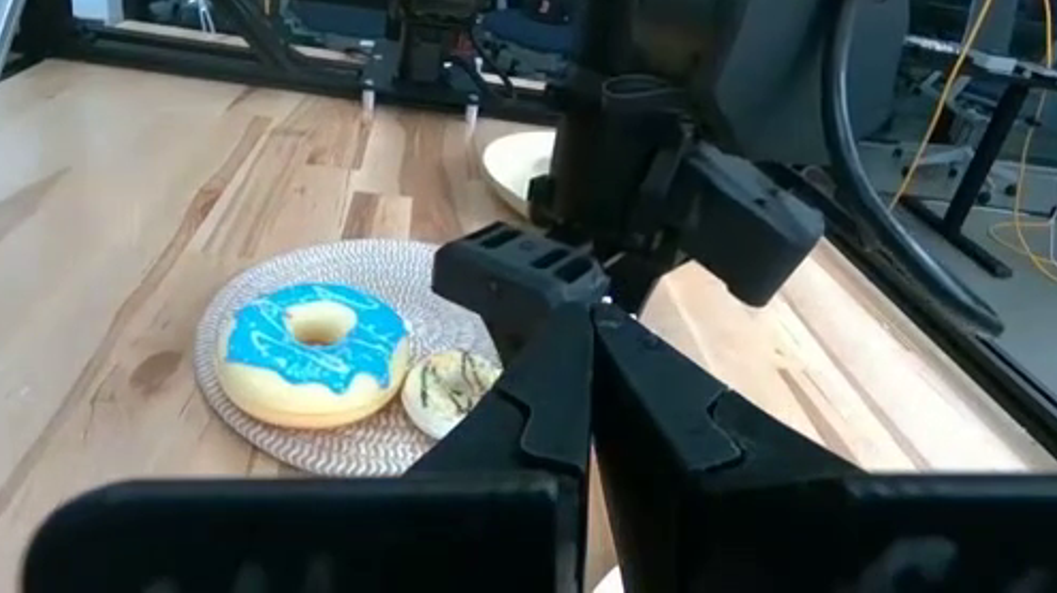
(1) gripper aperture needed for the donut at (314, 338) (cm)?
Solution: Around 8.1 cm, I'd say.
